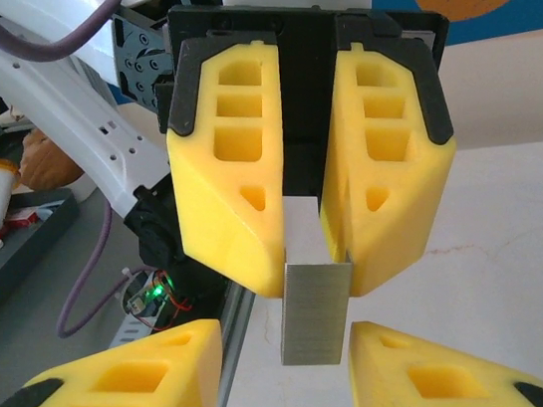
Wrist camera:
### How much greater is the camera distance to the spot at pixel (476,104) than to the spot at pixel (197,357), in m?
0.510

### Has the spot at pixel (446,145) got more than 0.066 m of space between it and the camera?
yes

### which of the spot at pixel (486,353) and the spot at pixel (203,401) does the camera see from farther away
spot at pixel (486,353)

